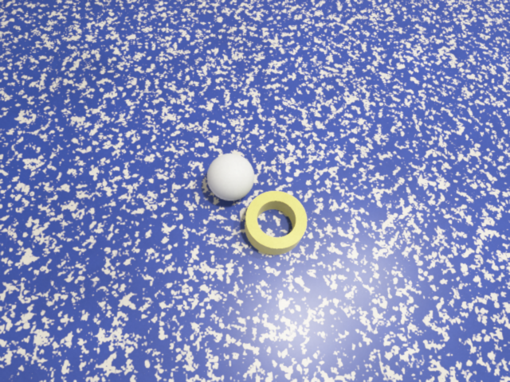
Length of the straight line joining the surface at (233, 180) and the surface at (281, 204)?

2 inches

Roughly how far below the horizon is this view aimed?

65°

